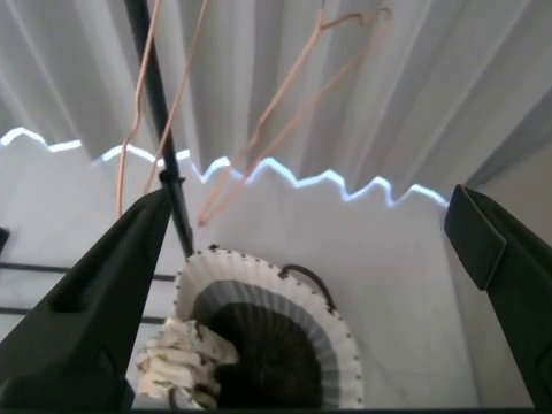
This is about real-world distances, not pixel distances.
Q: Based on this photo, what's the distance between pixel <98, 100> and pixel <110, 71>?
A: 6.0 inches
Q: Based on this photo, what's the distance between pixel <184, 48> and pixel <253, 142>?
A: 15.7 inches
Q: Based on this photo, what's the distance between pixel <163, 36> and pixel <163, 53>?
A: 2.4 inches
Q: How far off is pixel <184, 48> from whoever took this picture?
A: 40.1 inches
Q: I want the one farther from the camera, pixel <163, 53> or pixel <253, 142>.
A: pixel <253, 142>
Q: Is pixel <163, 36> less than 50 inches from the camera? (Y/N)
A: Y
Q: What depth does the camera see pixel <488, 357> at?
A: 44.9 inches
